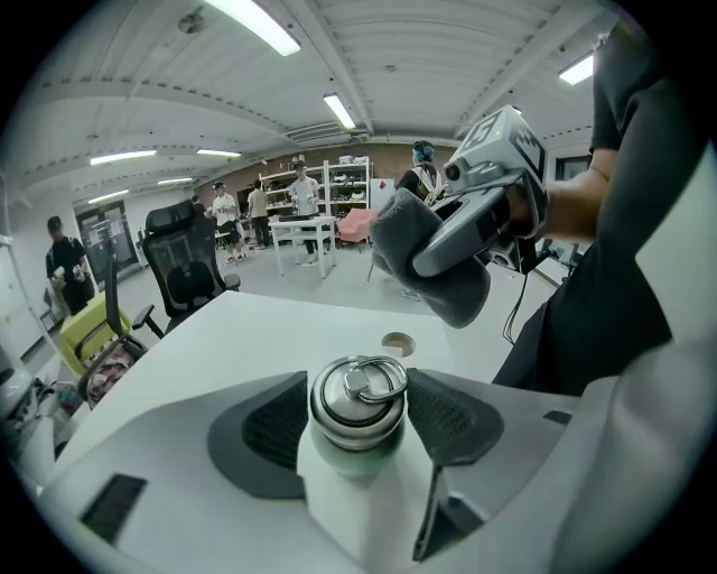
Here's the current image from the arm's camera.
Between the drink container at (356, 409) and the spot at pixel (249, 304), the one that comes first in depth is the drink container at (356, 409).
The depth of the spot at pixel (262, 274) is 2.56 m.
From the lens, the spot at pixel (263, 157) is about 3.68 m away.
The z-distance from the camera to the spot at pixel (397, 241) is 0.12 m.
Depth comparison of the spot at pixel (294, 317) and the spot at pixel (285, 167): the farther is the spot at pixel (285, 167).
